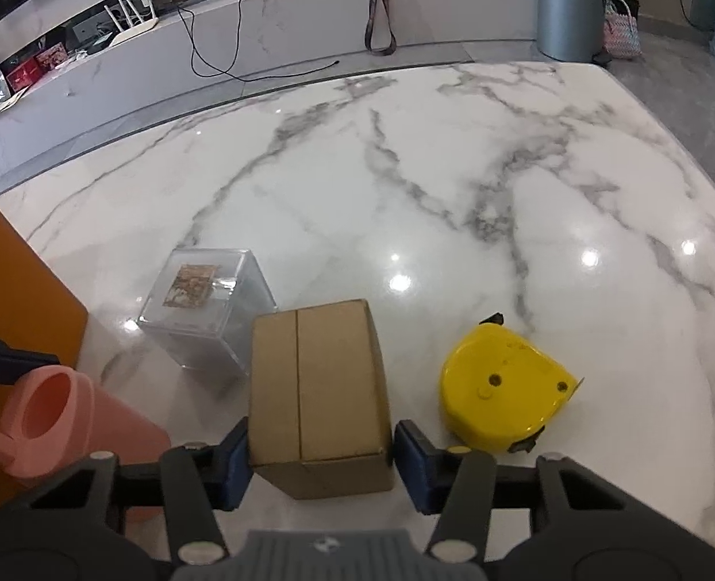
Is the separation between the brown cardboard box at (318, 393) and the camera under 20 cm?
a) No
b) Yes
b
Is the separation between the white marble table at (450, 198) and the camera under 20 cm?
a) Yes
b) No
b
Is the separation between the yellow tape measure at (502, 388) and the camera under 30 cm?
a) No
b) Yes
b
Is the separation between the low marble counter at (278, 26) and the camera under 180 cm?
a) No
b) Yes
b
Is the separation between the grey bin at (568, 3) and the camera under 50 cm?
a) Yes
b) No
b
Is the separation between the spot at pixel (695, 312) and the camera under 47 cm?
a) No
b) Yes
b
